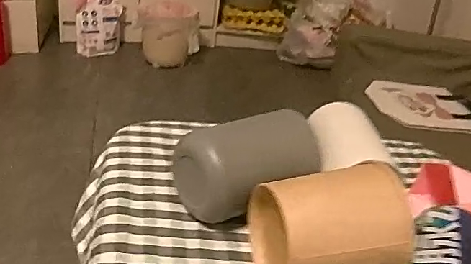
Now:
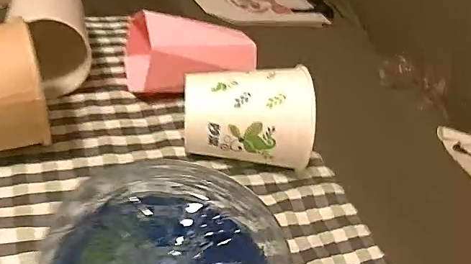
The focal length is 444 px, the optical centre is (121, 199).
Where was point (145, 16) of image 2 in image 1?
[449, 169]
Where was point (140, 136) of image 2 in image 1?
out of view
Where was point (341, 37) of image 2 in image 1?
out of view
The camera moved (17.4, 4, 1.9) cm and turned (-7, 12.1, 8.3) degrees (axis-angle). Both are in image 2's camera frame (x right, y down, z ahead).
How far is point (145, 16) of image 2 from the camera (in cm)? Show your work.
In image 1: (449, 169)
Lens distortion: too large to triangulate
Depth by eye ≈ 30.8 cm
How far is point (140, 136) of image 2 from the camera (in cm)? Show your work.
In image 1: out of view, so can't triangulate
Depth by eye ≈ 31.3 cm
